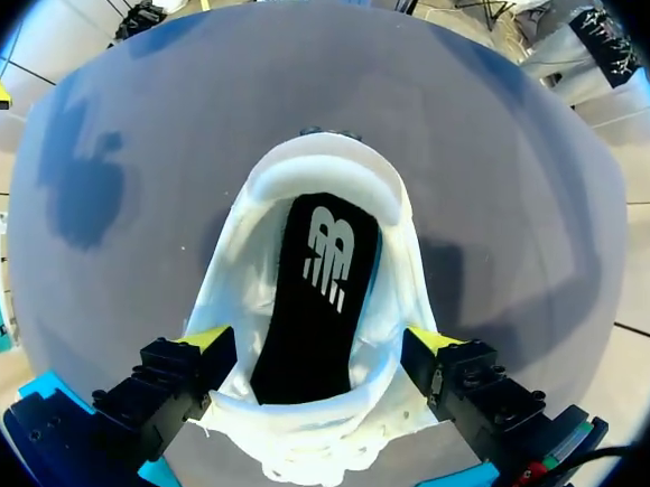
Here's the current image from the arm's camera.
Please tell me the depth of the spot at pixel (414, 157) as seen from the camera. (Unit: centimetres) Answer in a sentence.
The depth is 17.9 centimetres.
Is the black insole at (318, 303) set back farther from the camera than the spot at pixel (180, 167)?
No.
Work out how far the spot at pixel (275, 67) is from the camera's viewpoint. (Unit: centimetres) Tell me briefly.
Somewhere near 17.2 centimetres.
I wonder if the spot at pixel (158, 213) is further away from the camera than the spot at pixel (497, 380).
Yes.
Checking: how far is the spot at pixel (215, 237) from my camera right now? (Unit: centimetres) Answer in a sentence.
It's roughly 17.8 centimetres from the lens.
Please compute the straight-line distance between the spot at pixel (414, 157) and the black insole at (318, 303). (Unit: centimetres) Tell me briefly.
roughly 13.9 centimetres
